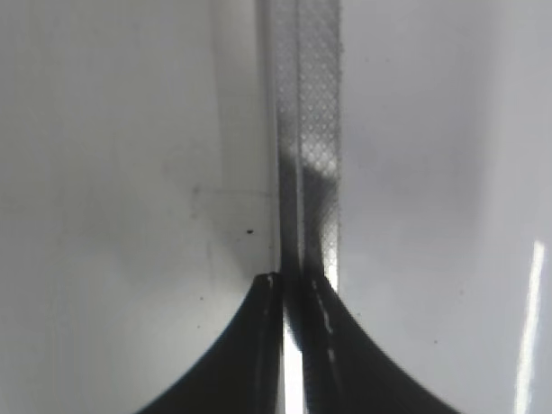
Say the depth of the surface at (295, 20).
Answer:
About 9.8 centimetres from the camera.
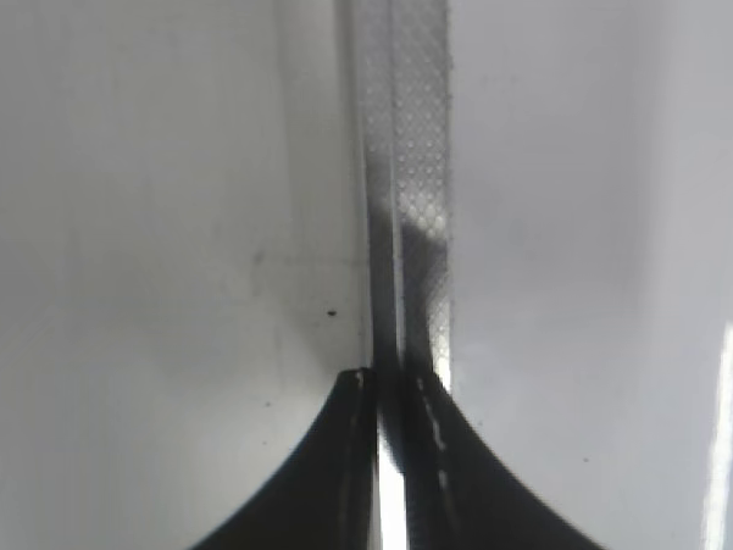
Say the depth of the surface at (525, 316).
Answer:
About 12.1 centimetres from the camera.
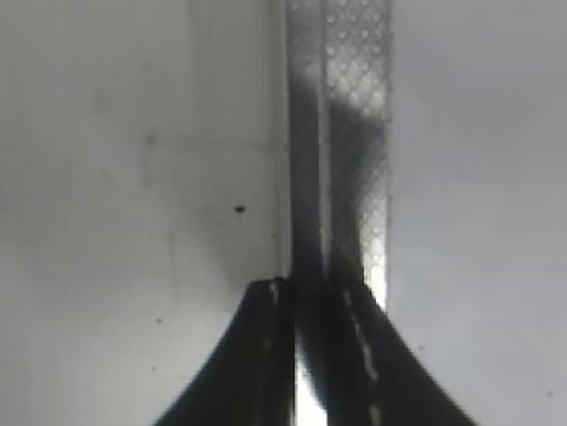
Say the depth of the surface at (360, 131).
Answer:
About 11.1 centimetres from the camera.
